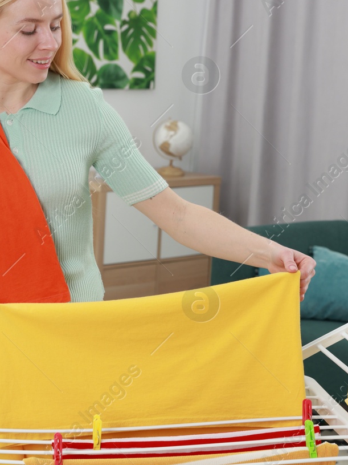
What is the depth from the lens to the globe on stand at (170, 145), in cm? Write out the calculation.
Edges: (171, 119), (171, 177)
True size across the view ~ 29.7 cm
Apparent size = 177 - 119 = 58 px
Focal length ~ 800 px
Depth = focal length * true size / apparent size = 800 * 29.7 / 58 = 409.7 cm
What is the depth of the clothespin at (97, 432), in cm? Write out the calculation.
Edges: (97, 414), (96, 450)
True size across the view ~ 6.0 cm
Apparent size = sqrt((97 - 96)**2 + (450 - 414)**2) = 36 px
Depth = focal length * true size / apparent size = 800 * 6.0 / 36 = 133.3 cm
